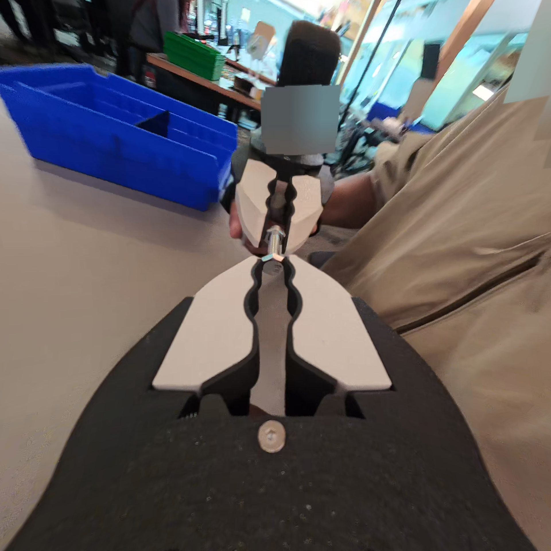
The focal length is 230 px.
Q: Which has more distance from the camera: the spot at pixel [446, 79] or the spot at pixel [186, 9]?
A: The spot at pixel [446, 79]
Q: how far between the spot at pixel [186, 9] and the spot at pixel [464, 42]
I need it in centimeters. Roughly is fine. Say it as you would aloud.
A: Three hundred twenty-five centimetres
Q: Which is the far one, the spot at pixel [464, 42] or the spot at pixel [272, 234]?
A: The spot at pixel [464, 42]
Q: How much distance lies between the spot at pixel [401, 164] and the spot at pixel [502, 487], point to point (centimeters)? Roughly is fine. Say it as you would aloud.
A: Forty-one centimetres
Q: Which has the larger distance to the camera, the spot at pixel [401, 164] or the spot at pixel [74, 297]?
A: The spot at pixel [401, 164]
